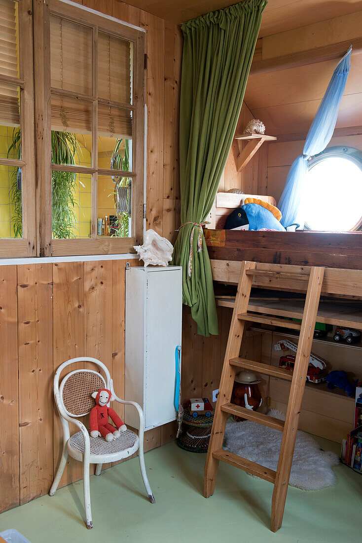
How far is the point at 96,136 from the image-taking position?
8.14ft

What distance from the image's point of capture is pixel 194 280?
9.20ft

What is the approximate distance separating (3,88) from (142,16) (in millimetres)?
1014

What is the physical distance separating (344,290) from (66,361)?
1.48 meters

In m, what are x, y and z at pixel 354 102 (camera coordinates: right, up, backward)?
(1.20, 1.17, -3.09)

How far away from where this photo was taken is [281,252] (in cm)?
246

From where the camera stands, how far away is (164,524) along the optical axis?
84.2 inches

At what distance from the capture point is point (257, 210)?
3223mm

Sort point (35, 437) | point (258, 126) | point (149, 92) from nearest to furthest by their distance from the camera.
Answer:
point (35, 437), point (149, 92), point (258, 126)

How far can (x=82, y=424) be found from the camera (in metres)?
2.10

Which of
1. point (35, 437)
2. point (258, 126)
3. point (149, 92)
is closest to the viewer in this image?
point (35, 437)

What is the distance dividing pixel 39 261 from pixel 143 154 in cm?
93

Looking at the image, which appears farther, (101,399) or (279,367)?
(279,367)

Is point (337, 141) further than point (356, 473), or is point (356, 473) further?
point (337, 141)

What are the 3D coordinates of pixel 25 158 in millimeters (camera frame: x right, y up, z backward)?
(-767, 560, -2213)

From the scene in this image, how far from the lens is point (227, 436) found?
3.07m

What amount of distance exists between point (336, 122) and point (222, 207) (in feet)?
3.52

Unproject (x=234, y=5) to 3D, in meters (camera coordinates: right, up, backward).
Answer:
(0.30, 1.53, -2.56)

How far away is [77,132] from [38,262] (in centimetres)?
74

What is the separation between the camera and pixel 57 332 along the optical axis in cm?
237

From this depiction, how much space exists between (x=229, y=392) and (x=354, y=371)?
1166mm

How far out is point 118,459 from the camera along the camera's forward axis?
2.14 metres

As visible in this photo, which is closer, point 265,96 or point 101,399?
point 101,399
